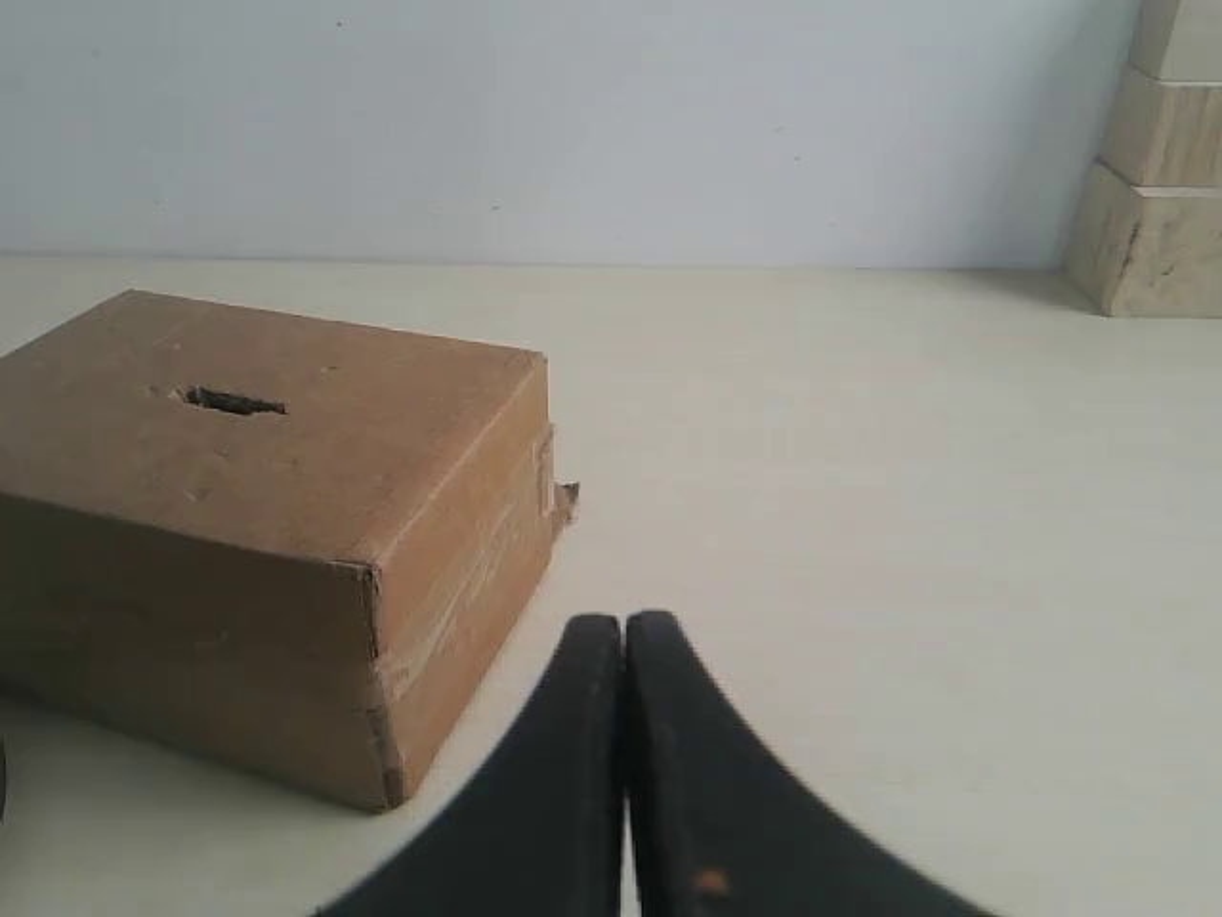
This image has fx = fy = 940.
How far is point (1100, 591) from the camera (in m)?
0.400
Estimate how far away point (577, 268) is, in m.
0.693
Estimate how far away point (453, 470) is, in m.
0.296
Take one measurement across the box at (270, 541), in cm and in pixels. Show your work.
Physical size ≈ 16.8 cm
Edges: (237, 766), (304, 318)
Size in pixels = √((304 − 237)² + (766 − 318)²) = 453 px
